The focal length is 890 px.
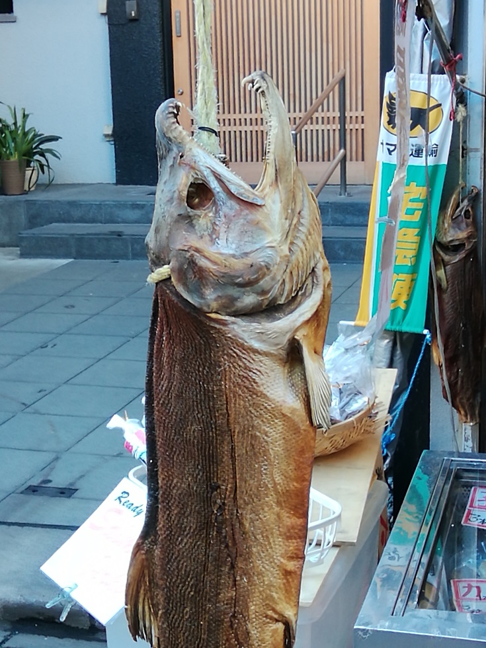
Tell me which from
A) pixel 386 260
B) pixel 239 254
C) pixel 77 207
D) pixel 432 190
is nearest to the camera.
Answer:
pixel 239 254

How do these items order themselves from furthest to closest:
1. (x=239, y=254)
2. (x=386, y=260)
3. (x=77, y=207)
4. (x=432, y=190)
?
(x=77, y=207) > (x=432, y=190) > (x=386, y=260) > (x=239, y=254)

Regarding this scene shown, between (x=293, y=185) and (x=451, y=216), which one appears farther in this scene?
(x=451, y=216)

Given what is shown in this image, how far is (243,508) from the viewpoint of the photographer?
5.19 feet

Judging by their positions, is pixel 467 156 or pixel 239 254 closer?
pixel 239 254

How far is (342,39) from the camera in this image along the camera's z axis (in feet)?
31.2

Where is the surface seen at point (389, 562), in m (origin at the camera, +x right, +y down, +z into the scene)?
(0.34, 0.55, 2.08)

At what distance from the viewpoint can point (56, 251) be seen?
9.57 metres

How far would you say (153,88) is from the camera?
32.8 ft

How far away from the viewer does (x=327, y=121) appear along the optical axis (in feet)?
32.1

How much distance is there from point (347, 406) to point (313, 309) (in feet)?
3.57

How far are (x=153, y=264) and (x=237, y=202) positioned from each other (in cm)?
18

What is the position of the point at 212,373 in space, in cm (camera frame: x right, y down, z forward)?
(-5, 8, 151)

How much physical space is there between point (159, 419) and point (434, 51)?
203cm

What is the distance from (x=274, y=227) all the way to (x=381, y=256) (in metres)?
0.79

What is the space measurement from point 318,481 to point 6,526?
2.06 meters

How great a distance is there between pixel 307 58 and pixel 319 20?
405 millimetres

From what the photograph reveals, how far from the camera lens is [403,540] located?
2.18m

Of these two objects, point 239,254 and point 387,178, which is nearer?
point 239,254

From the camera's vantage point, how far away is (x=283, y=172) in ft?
4.89

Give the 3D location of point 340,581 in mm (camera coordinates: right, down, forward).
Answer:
(249, 659, 2289)

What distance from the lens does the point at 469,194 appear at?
10.3ft

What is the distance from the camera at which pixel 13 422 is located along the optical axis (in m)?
5.15
